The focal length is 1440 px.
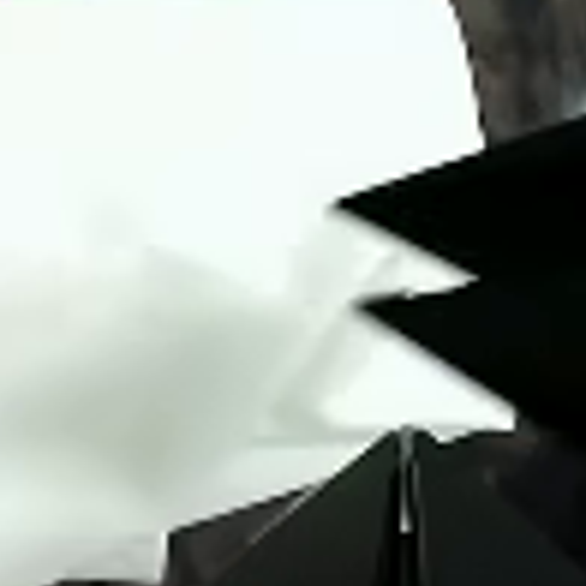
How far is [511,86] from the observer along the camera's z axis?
1.979 ft

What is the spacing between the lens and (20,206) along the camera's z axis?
472 mm

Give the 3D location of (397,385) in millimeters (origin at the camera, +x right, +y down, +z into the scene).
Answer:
(39, 35, 538)

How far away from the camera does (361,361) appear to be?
20.89 inches

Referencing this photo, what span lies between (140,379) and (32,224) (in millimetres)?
62

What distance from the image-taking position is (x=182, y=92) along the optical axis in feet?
1.69

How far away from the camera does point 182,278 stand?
497mm

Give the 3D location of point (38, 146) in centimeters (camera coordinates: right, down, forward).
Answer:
(-8.4, -4.8, 48.0)

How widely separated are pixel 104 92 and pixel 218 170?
0.05m

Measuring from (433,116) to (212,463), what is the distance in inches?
6.78

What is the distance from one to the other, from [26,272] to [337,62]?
15.7 cm

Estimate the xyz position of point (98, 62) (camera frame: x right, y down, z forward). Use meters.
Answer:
(-0.067, -0.080, 0.501)

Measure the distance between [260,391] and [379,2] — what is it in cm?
17.0

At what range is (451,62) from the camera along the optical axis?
58.6cm

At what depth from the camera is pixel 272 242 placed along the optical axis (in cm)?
52.0

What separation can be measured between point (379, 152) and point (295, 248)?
0.190 feet

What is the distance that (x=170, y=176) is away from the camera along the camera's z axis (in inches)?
19.85

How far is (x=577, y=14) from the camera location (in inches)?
24.75
